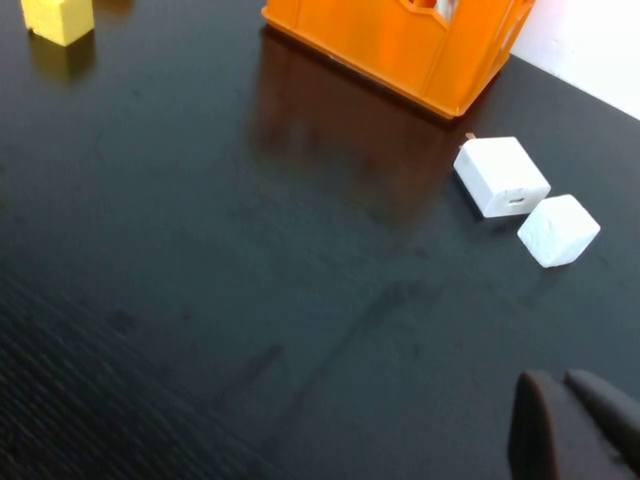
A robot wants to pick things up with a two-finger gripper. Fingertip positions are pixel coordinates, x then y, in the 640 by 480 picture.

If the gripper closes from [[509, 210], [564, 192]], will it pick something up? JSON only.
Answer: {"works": false, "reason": "slips"}

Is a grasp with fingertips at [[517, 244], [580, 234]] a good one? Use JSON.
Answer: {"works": true}

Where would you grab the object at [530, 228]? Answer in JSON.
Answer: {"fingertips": [[518, 198], [600, 282]]}

